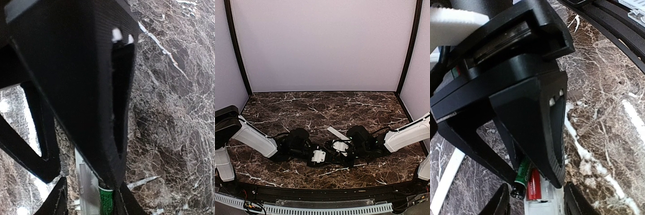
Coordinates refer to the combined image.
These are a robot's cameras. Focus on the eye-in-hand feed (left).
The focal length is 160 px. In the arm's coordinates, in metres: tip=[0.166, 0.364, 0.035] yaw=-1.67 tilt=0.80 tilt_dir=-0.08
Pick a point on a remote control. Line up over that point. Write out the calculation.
Remote control: pixel (85, 179)
Where the gripper would land: (90, 182)
Gap right in the image ≈ -0.003 m
Gap up in the image ≈ 0.003 m
Image right, in the arm's axes = (cos(yaw), sin(yaw)) = (cos(-1.67), sin(-1.67)) = (-0.099, -0.995)
Image up, in the arm's axes = (-sin(yaw), cos(yaw)) = (0.995, -0.099)
Move = gap right * image right + gap up * image up = -0.003 * (-0.099, -0.995) + 0.003 * (0.995, -0.099) = (0.003, 0.003) m
Target = tip + move = (0.166, 0.364) + (0.003, 0.003) = (0.169, 0.367) m
Distance to move = sqrt(0.003^2 + 0.003^2) = 0.004 m
Already lined up (within 0.02 m)? 0.004 < 0.02, so yes
